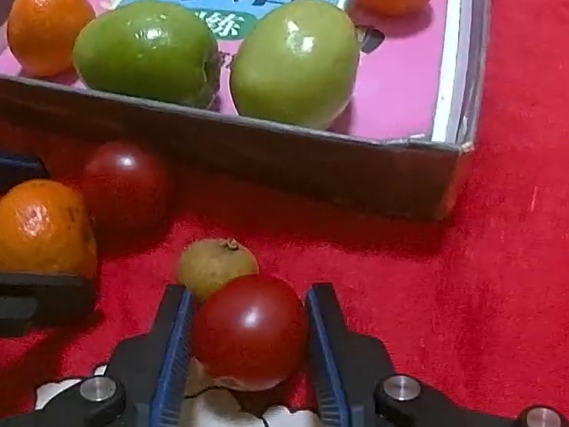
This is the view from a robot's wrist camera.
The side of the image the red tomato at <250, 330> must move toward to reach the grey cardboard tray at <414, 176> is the right.
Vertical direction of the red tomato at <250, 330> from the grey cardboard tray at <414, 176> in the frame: down
